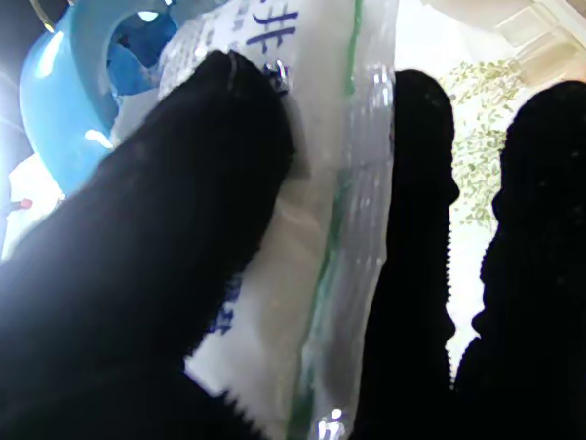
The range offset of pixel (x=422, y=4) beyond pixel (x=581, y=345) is 83.0 centimetres.
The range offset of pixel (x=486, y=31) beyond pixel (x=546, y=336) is 71.4 centimetres.
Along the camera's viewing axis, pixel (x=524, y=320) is 9.8 centimetres out.
